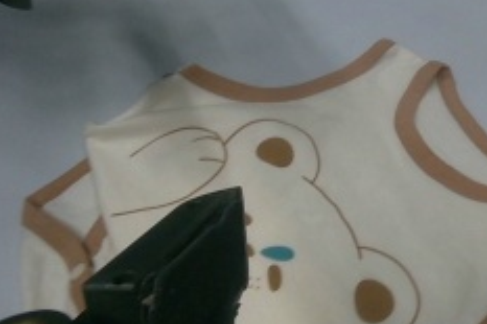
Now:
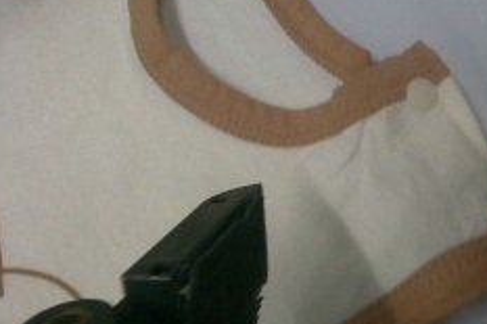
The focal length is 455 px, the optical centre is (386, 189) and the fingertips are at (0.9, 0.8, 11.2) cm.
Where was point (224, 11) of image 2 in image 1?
[446, 137]
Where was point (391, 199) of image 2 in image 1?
out of view
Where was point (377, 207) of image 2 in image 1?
out of view
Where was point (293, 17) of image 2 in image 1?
[483, 144]
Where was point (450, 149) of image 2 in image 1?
out of view
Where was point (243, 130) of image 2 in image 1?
[468, 193]
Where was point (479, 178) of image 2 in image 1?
out of view
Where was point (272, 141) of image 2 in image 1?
[485, 199]
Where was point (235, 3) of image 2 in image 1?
[450, 134]
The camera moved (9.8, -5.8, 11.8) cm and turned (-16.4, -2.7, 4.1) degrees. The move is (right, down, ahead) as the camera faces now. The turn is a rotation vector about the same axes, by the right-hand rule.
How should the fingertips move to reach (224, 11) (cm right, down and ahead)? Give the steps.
In image 1: (446, 137)
Lens distortion: small
Without the rotation = (446, 137) rotated by (16.4, 2.7, -4.1) degrees = (465, -10)
Disparity in x = 465 - 224 = 241 px
Pixels from centre = 465 - 386 = 79 px
Depth = (focal length * move right - pixels from centre * move ahead) / disparity = (455 * 9.8 - 79 * 11.8) / 241 = (4459 - 932.2) / 241 = 3526.8 / 241 = 14.6 cm
Right of the camera = (x - centre x) * depth / focal length = (224 - 386) * 14.6 / 455 = -5.2 cm
Down from the camera = (y - centre y) * depth / focal length = (11 - 189) * 14.6 / 455 = -5.7 cm
Offset = (right, down, depth) - fingertips = (-5.2, -5.7, 14.6) - (0.9, 0.8, 11.2) = (-6.1, -6.5, 3.4) cm
Would closing now pinch that exact spot? no
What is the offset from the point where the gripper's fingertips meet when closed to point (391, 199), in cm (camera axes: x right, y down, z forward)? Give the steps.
In image 1: out of view, so can't triangulate
Depth by eye ~ 11.9 cm
Right of the camera = (x - centre x) * depth / focal length = (391 - 386) * 11.9 / 455 = 0.1 cm
Down from the camera = (y - centre y) * depth / focal length = (199 - 189) * 11.9 / 455 = 0.3 cm
Offset = (right, down, depth) - fingertips = (0.1, 0.3, 11.9) - (0.9, 0.8, 11.2) = (-0.8, -0.5, 0.7) cm
Would closing now pinch that exact spot? maybe
